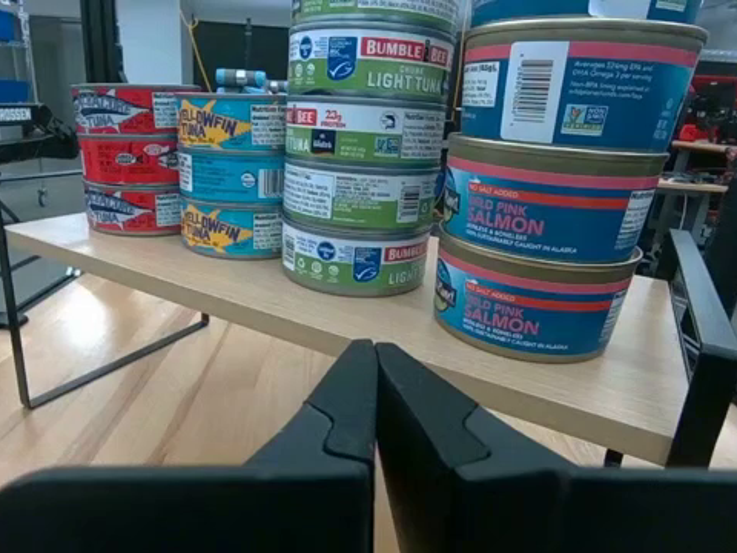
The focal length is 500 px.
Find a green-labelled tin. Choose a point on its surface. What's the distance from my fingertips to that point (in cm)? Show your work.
Where the fingertips would meet: pixel (377, 365), depth: about 10.9 cm
Green-labelled tin: pixel (363, 198), depth: about 23.9 cm
Forward = object depth - fingertip depth = 23.9 - 10.9 = 13.0 cm
Right of the fingertips: about 0.6 cm
Down from the fingertips: about -5.8 cm
Straight-line distance = sqrt(forward^2 + right^2 + down^2) = sqrt(13.0^2 + 0.6^2 + (-5.8)^2) = 14.2 cm
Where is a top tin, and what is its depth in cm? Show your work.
Position in the image: (229, 122)
Edges: (232, 94), (232, 149)
Apparent size = 149 - 94 = 55 px
Real size: about 3.0 cm
Distance from the camera = focal length * real size / apparent size = 500 * 3.0 / 55 = 27.3 cm
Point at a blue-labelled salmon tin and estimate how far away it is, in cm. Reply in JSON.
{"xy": [575, 82], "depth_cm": 16.5}
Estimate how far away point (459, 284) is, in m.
0.211
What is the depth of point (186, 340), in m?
0.516
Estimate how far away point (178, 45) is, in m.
4.497
